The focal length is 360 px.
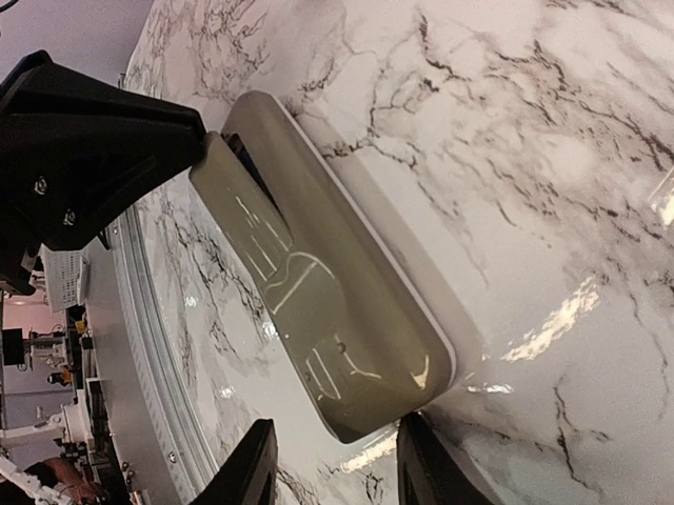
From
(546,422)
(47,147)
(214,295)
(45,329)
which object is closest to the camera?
(546,422)

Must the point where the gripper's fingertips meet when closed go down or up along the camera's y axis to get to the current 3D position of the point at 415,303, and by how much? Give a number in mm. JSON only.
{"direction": "up", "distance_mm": 37}

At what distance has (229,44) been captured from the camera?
19.4 centimetres

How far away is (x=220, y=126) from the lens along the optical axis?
0.193 metres

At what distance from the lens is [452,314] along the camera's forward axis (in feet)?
0.298

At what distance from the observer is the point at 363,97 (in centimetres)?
11.4

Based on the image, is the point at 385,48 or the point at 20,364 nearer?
the point at 385,48

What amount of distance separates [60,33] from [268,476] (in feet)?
2.228

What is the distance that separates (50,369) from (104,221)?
343.7cm

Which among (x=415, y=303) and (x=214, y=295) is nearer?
(x=415, y=303)

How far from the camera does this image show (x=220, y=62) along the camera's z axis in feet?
0.658

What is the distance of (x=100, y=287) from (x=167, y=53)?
0.406m

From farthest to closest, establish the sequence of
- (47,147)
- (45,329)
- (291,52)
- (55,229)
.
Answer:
(45,329)
(291,52)
(55,229)
(47,147)

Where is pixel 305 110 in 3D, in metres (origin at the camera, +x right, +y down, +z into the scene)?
(-0.009, -0.055, 0.137)

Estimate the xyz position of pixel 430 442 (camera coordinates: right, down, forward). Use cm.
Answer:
(2.4, 4.6, 7.6)

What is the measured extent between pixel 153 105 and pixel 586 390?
0.504 feet

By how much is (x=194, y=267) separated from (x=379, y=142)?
149 mm

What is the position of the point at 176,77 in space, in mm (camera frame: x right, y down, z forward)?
(-130, -147, 267)

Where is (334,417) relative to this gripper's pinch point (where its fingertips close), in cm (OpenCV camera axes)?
(-0.1, -0.4, 0.1)

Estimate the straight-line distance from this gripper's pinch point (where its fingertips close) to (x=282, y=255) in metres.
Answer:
0.054

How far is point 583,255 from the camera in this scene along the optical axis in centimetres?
6.6

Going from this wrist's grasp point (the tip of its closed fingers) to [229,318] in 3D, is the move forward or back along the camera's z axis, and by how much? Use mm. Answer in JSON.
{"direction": "forward", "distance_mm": 85}

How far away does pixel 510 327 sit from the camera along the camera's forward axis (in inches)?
3.10

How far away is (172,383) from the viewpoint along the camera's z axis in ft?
0.819

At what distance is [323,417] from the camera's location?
97 mm

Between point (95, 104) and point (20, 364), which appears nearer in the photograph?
point (95, 104)

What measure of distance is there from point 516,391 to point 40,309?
3.851 meters
